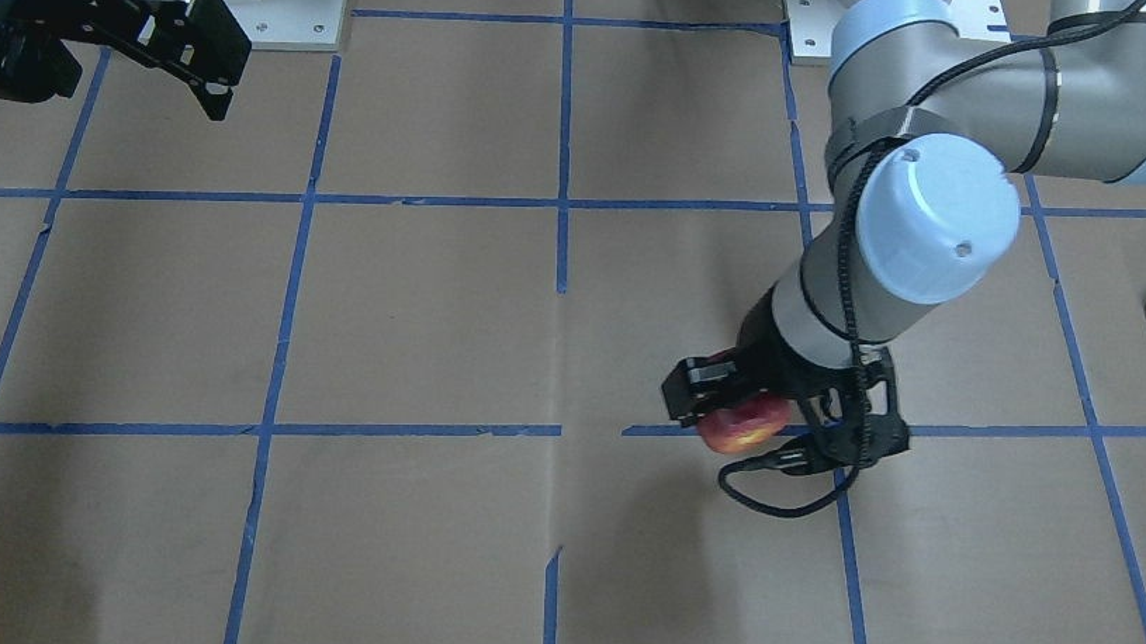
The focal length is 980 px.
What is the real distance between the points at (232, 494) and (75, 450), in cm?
14.6
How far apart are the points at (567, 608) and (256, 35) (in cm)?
68.4
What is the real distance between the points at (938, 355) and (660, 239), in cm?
28.3
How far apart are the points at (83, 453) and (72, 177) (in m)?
0.293
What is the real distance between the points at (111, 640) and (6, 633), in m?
0.081
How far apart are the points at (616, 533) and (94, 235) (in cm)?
57.3
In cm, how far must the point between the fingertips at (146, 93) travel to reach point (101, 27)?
9.2
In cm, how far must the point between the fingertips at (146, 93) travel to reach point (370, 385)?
35.7
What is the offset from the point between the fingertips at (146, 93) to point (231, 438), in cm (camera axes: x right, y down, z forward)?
-5.7, 24.4, 25.8
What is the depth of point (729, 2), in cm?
110.9
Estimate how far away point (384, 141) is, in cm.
100.1
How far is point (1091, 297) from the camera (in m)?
0.945
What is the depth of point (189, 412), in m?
0.844
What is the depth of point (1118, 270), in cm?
96.3
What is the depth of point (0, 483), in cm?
80.6
